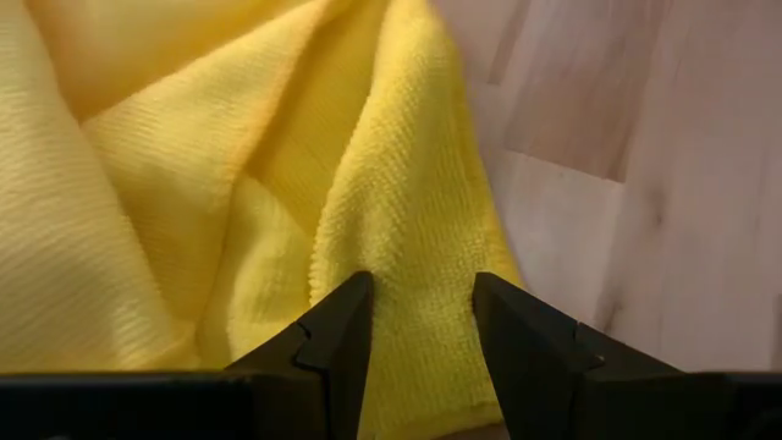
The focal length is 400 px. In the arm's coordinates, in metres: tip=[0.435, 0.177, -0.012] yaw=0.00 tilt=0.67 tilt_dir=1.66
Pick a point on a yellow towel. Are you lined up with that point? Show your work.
Yellow towel: pixel (416, 232)
Going straight down, the gripper lands at: (430, 292)
Offset right in the image ≈ -0.003 m
Offset up in the image ≈ 0.014 m
Image right, in the arm's axes = (cos(yaw), sin(yaw)) = (cos(0.00), sin(0.00)) = (1.000, 0.000)
Image up, in the arm's axes = (-sin(yaw), cos(yaw)) = (0.000, 1.000)
Move = offset right × image right + offset up × image up = -0.003 × (1.000, 0.000) + 0.014 × (0.000, 1.000) = (-0.003, 0.014) m
New position = tip + move = (0.435, 0.177) + (-0.003, 0.014) = (0.432, 0.191) m
Length of the move = √((-0.003)² + 0.014²) = 0.014 m
Lined up (within 0.02 m)? 0.014 < 0.02, so yes
